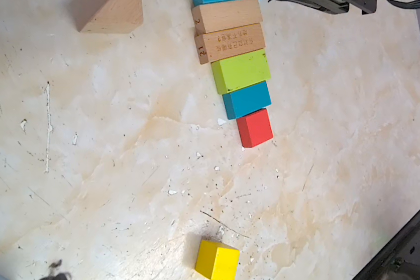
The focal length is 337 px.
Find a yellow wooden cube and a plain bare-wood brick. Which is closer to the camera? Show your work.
Yellow wooden cube: pixel (217, 259), depth ≈ 28.0 cm
Plain bare-wood brick: pixel (226, 15), depth ≈ 32.1 cm
Depths: 28.0 < 32.1
Closer: yellow wooden cube
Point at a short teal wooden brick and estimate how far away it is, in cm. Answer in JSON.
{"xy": [246, 99], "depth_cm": 32.8}
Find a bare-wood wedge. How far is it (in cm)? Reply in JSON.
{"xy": [113, 5], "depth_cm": 24.0}
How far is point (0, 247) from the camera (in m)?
0.214
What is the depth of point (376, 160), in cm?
48.5
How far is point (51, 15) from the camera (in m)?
0.241
